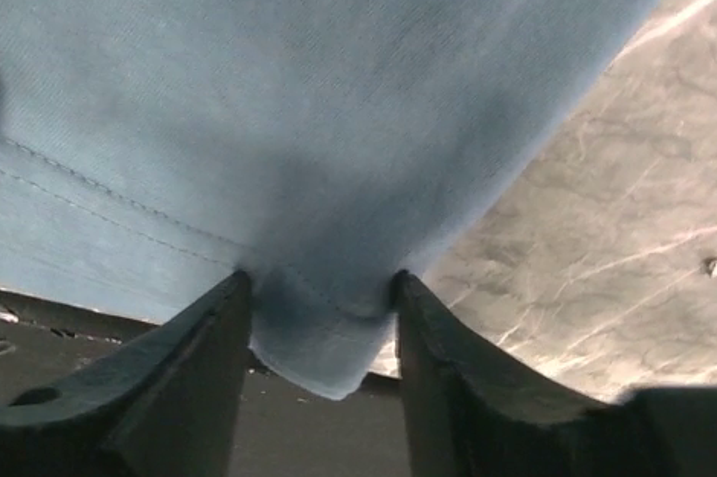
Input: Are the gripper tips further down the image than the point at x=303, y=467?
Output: No
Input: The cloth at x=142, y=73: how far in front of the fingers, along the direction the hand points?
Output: 13 mm
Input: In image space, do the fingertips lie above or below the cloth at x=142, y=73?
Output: Below
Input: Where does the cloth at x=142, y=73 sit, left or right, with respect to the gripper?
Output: Left
